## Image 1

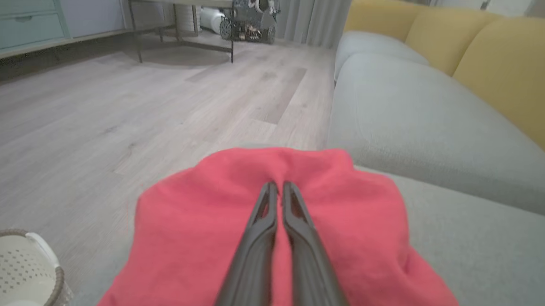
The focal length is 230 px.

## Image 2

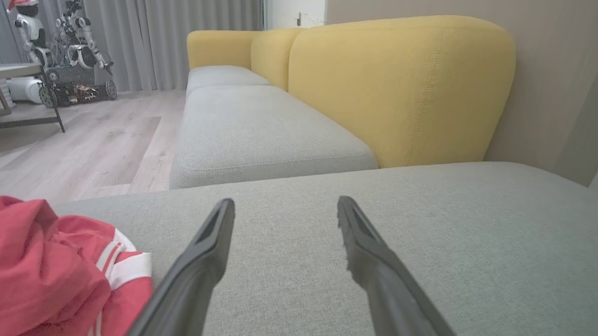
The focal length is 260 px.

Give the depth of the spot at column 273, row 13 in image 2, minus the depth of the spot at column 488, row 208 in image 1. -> 2.62 metres
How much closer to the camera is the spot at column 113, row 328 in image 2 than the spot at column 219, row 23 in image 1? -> 2.70 metres
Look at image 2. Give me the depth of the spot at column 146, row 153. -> 1.49 metres
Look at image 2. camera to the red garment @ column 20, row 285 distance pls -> 0.14 metres
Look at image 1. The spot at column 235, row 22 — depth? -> 2.84 metres
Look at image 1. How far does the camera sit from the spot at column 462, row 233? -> 0.25 metres
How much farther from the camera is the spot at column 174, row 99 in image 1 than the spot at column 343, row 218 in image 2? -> 1.23 metres
